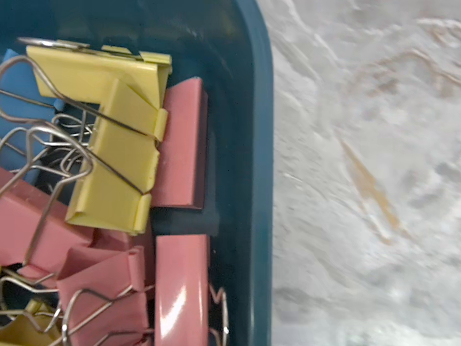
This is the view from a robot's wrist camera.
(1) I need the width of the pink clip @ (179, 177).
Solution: 1.6cm
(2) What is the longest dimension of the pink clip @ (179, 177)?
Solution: 4.7cm
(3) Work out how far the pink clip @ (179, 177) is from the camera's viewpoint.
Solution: 12.4cm
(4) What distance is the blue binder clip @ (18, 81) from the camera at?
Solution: 12.7cm
